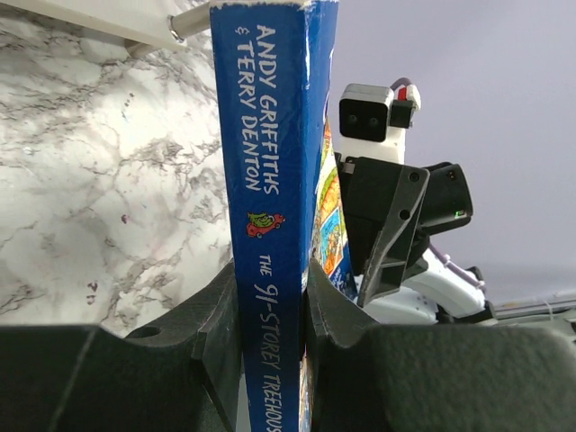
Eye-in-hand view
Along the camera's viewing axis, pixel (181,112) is 51.4cm out.
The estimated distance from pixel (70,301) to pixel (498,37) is 77.5cm.
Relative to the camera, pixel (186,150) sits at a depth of 50.5cm.
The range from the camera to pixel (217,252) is 52.4cm.
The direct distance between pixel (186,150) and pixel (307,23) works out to 46.0cm.
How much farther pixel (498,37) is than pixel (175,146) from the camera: 15.8cm.
